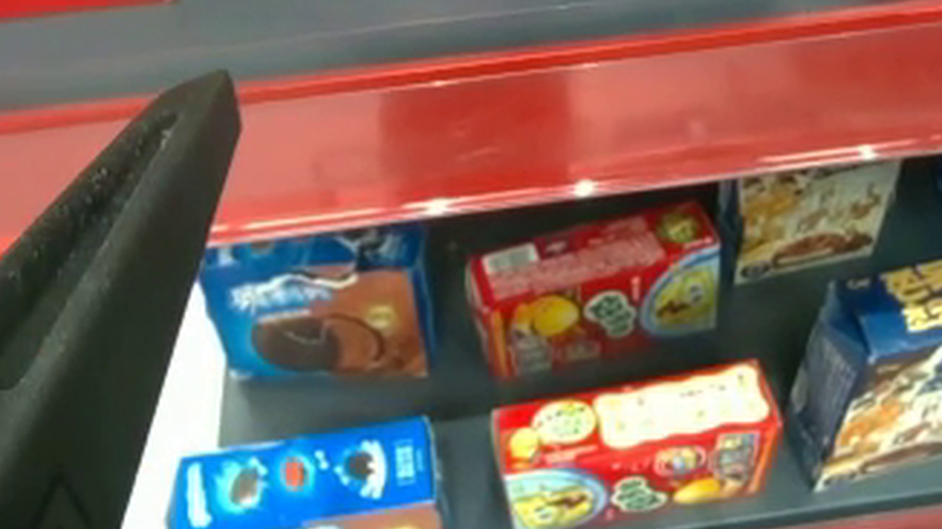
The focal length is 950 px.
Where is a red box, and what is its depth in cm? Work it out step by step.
Location: (628, 449)
Endpoints: (504, 474), (779, 420)
Apparent span = sqrt((779 - 504)**2 + (474 - 420)**2) = 280 px
True span ~ 13.8 cm
Depth = focal length * true span / apparent span = 950 * 13.8 / 280 = 46.8 cm
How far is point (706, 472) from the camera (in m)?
0.49
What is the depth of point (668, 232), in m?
0.53
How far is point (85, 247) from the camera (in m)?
0.09
